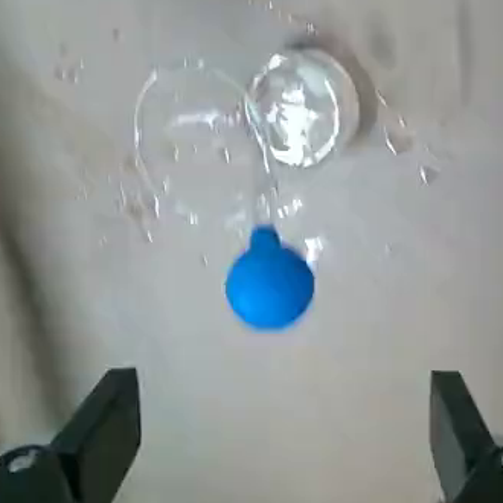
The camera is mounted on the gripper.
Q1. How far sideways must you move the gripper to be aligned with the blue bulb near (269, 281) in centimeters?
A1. 1.3 left

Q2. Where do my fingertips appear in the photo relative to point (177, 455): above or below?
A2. above

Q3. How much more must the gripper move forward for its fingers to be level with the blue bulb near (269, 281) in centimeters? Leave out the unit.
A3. 8.5

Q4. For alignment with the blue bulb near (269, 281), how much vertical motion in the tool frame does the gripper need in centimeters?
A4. 0.3 up

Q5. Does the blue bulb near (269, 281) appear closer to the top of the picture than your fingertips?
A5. yes

